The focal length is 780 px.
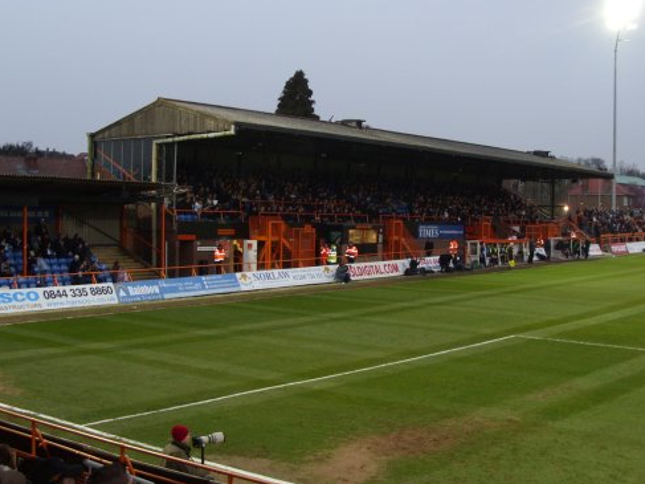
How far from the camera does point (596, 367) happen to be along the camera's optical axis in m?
19.9

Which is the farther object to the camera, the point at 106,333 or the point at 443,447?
the point at 106,333

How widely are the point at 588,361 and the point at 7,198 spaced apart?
24.8 m

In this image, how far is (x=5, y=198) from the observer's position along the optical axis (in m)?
33.6

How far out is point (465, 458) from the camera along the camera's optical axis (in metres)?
12.7

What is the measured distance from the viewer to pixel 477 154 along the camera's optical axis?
57.1 meters

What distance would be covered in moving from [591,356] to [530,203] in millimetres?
56207

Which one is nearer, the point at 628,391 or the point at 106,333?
the point at 628,391

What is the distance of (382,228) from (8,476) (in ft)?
155

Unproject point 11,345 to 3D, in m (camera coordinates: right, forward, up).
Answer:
(-9.05, 22.95, -3.00)

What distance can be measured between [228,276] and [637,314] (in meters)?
18.1

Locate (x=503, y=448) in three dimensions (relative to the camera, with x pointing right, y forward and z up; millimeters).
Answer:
(3060, 13202, -3481)

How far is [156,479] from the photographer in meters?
8.11

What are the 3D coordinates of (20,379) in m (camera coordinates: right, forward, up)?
(-7.02, 18.37, -3.20)

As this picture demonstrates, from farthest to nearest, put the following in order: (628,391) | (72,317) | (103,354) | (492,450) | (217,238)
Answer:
1. (217,238)
2. (72,317)
3. (103,354)
4. (628,391)
5. (492,450)

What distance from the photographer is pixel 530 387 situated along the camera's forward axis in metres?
17.7

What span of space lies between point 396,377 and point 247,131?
87.7 ft

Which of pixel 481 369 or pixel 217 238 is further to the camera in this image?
pixel 217 238

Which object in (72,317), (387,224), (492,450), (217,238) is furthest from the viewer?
(387,224)

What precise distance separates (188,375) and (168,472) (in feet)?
35.6

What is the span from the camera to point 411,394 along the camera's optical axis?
17117 mm

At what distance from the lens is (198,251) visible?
40.4 m

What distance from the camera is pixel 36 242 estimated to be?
35439 mm
